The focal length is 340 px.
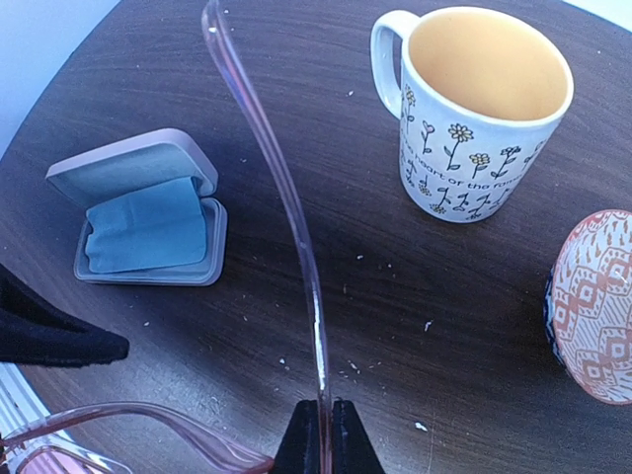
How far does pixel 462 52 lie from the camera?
16.5cm

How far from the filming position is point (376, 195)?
247mm

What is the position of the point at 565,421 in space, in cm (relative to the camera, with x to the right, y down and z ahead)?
(17.1, 13.1, 16.6)

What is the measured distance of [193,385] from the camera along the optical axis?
0.223m

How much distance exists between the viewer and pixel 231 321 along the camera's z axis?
0.771 ft

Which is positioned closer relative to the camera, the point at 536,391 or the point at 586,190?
the point at 536,391

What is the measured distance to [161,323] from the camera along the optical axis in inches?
9.63

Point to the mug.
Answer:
[484, 109]

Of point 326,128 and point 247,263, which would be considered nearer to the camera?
point 247,263

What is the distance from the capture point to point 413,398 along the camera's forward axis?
0.195m

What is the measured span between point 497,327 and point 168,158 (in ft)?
0.854

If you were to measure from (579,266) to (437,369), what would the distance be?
11.0 centimetres

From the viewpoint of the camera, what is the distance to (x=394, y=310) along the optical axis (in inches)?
8.56

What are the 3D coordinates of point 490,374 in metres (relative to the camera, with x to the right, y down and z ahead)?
(0.113, 0.093, 0.190)

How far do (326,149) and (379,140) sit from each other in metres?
0.044

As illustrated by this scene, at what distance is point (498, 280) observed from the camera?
210 millimetres

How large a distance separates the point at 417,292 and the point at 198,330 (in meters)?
0.162
